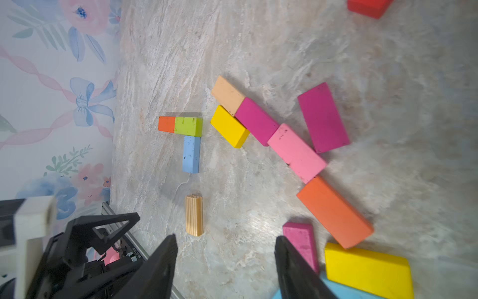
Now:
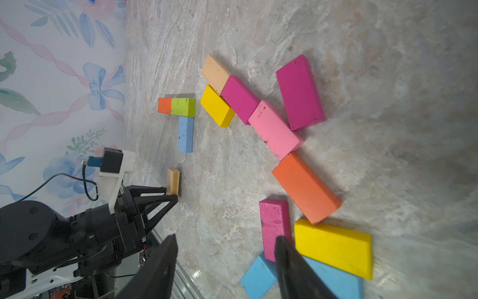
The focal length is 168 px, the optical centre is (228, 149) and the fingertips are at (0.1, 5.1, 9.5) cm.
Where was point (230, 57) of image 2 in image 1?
[242, 79]
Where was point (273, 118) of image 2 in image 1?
[296, 141]
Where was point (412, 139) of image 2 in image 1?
[440, 164]
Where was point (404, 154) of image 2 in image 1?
[434, 178]
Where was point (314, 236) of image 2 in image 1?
[348, 261]
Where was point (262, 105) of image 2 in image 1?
[283, 127]
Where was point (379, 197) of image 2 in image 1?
[412, 219]
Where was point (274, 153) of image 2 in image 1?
[297, 175]
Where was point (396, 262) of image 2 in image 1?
[434, 285]
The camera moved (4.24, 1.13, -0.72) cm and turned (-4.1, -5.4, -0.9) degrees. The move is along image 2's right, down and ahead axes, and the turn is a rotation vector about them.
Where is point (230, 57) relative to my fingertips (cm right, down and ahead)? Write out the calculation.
Same point in image 1: (242, 79)
Lens distortion: small
Corrected for the turn = (242, 79) rotated by (4.1, 5.4, 0.9) degrees = (260, 64)
Shift in x = 260 - 230 = 30 px
Pixels from centre = 260 - 228 = 32 px
Depth = (focal length * move right - pixels from centre * move ahead) / shift = (168 * 4.24 - 32 * (-0.72)) / 30 = (712.32 - (-23.04)) / 30 = 735.36 / 30 = 24.5 cm
Right of the camera: about 0.3 cm
Down from the camera: about -12.6 cm
Offset = (right, down, depth) - fingertips = (0.3, -12.6, 24.5) - (0.1, 5.1, 9.5) = (0.2, -17.7, 15.0) cm
Between the fingers? no
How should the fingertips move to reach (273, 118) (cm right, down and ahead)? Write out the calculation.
Same point in image 1: (296, 141)
Lens distortion: small
Corrected for the turn = (296, 141) rotated by (4.1, 5.4, 0.9) degrees = (316, 130)
Shift in x = 316 - 273 = 43 px
Pixels from centre = 316 - 228 = 88 px
Depth = (focal length * move right - pixels from centre * move ahead) / shift = (168 * 4.24 - 88 * (-0.72)) / 43 = (712.32 - (-63.36)) / 43 = 775.68 / 43 = 18.0 cm
Right of the camera: about 4.8 cm
Down from the camera: about -3.1 cm
Offset = (right, down, depth) - fingertips = (4.8, -3.1, 18.0) - (0.1, 5.1, 9.5) = (4.7, -8.2, 8.5) cm
Between the fingers? no
